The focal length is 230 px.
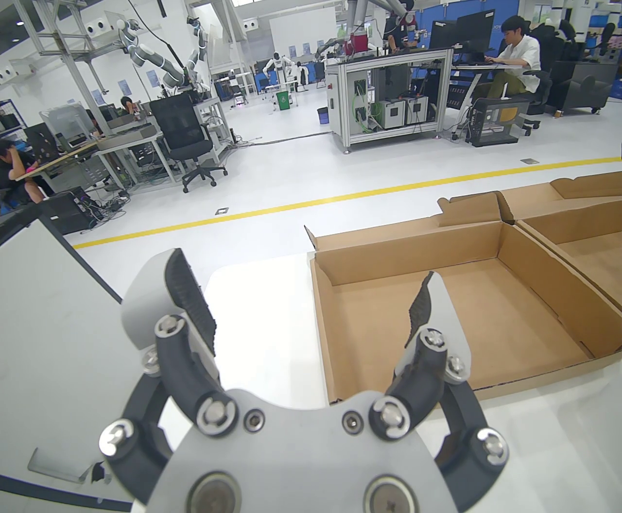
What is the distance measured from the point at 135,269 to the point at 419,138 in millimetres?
3429

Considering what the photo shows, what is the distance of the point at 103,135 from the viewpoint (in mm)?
3181

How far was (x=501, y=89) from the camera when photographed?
2.387 m

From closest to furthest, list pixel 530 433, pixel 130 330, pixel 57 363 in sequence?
pixel 130 330
pixel 530 433
pixel 57 363

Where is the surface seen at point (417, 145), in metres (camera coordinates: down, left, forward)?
(-1.352, -1.355, 2.695)

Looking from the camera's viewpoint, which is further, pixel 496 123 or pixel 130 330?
pixel 496 123

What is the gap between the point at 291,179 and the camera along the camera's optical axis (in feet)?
8.453

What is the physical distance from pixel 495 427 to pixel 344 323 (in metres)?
0.199

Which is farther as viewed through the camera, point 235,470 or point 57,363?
point 57,363

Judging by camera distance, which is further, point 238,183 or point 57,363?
point 238,183

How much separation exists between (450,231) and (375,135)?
2904 mm

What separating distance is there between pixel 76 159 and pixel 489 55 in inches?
208.09

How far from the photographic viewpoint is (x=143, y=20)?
292.1cm

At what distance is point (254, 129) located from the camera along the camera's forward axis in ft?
14.891

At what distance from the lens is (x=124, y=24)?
7.947 feet

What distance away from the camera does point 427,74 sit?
272.6 centimetres

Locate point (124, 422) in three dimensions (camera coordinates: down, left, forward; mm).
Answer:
(48, 53, 64)

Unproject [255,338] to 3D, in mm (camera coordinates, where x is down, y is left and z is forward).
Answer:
(123, 74, 362)

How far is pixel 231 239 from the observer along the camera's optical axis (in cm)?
188.5

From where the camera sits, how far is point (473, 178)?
1.989 meters

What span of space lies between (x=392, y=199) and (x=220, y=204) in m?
1.694

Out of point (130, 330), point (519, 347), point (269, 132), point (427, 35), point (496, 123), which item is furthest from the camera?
point (269, 132)

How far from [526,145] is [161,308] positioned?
3.563 meters
